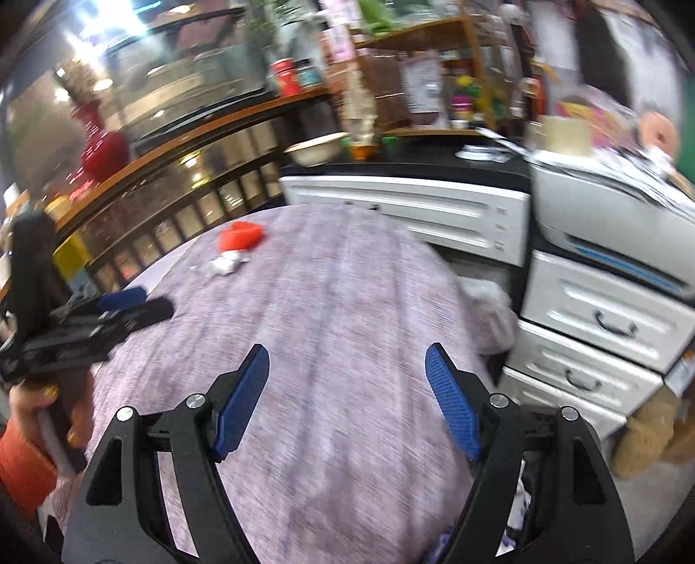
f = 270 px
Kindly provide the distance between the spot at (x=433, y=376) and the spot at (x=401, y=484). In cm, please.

8.5 cm

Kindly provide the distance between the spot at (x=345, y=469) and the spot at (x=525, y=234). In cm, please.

46.1 cm

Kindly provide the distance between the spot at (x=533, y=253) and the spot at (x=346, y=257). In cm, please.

35.5 cm

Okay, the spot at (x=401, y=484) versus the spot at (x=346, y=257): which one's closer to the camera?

the spot at (x=401, y=484)

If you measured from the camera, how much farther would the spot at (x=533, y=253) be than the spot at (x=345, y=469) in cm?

26.9 cm

